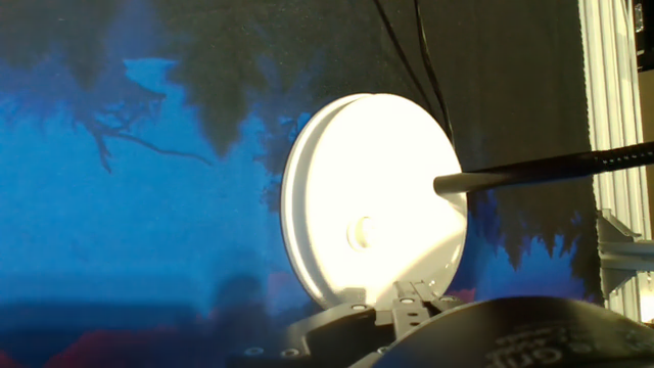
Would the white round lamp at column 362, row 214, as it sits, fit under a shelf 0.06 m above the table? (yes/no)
yes
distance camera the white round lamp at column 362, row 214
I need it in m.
0.260 m
